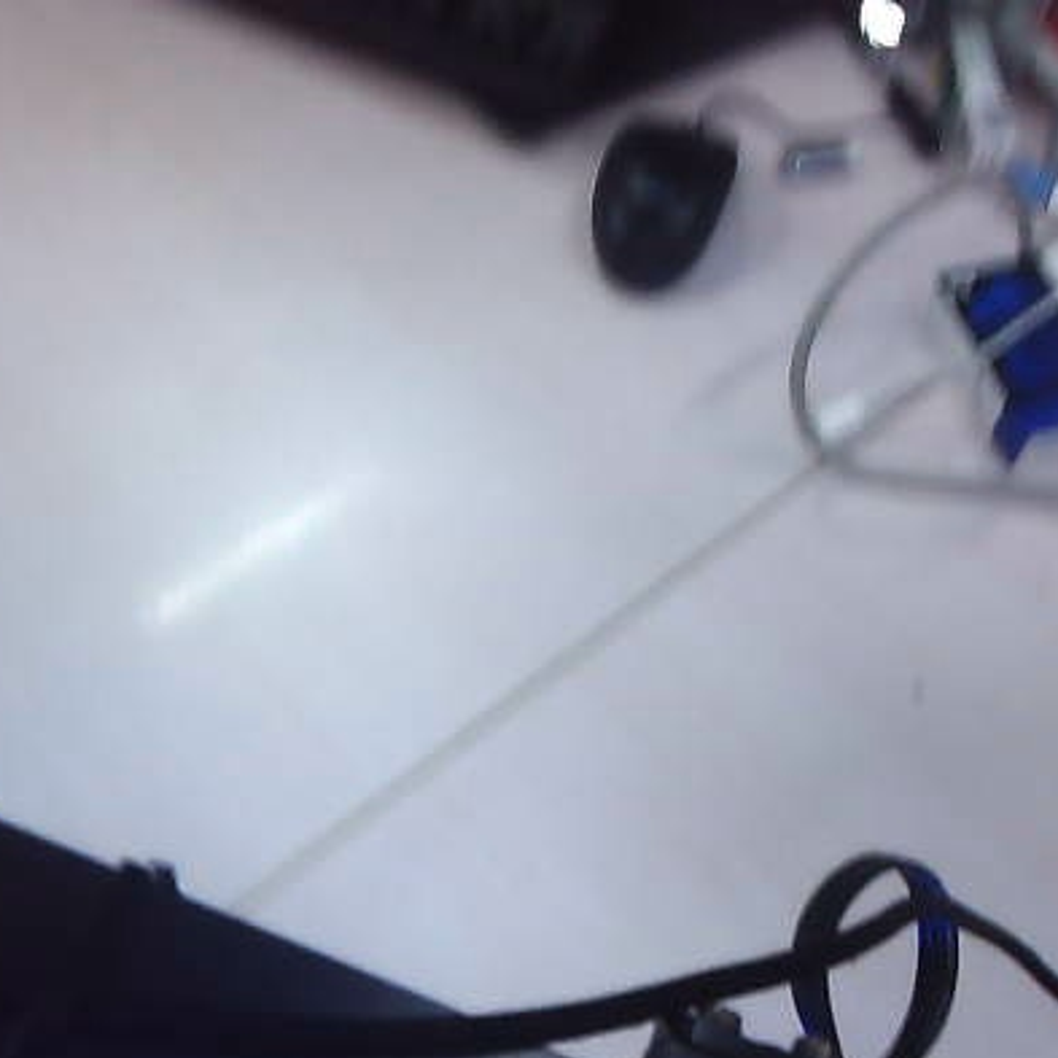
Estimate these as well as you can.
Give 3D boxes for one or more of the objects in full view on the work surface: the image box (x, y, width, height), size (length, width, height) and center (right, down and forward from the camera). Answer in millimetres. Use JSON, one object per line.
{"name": "black computer mouse", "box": [592, 118, 146, 173], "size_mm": [83, 58, 36], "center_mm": [61, -148, 592]}

